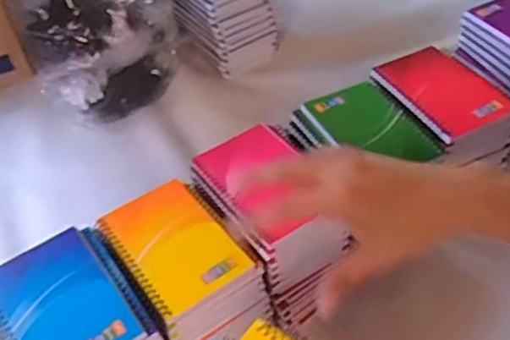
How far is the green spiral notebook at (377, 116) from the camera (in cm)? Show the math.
Endpoints: (294, 115), (434, 140)
Physical size ≈ 13.5 cm
Apparent size = sqrt((434 - 294)^2 + (140 - 115)^2) = 142 px
Focal length ≈ 590 px
Distance from the camera = focal length * physical size / apparent size = 590 * 13.5 / 142 = 56.1 cm
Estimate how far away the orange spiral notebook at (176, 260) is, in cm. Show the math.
Endpoints: (139, 196), (211, 295)
Physical size ≈ 10.4 cm
Apparent size = sqrt((211 - 139)^2 + (295 - 196)^2) = 122 px
Distance from the camera = focal length * physical size / apparent size = 590 * 10.4 / 122 = 50.3 cm
